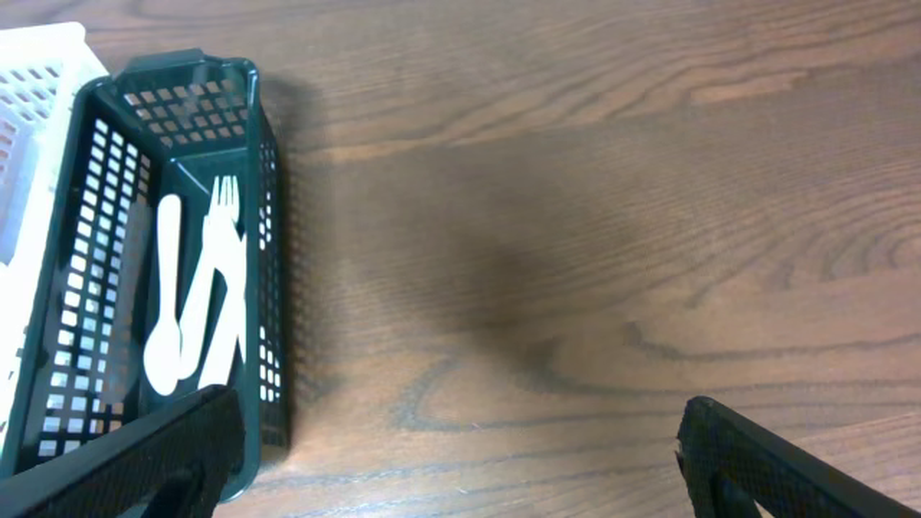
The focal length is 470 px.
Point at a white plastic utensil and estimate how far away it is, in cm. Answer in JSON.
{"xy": [164, 340], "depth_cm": 33.0}
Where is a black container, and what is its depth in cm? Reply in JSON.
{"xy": [170, 130], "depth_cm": 37.6}
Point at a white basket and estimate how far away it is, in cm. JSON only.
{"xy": [49, 64], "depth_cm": 36.6}
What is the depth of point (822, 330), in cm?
33.2
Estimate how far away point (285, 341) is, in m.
0.336
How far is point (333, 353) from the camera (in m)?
0.335
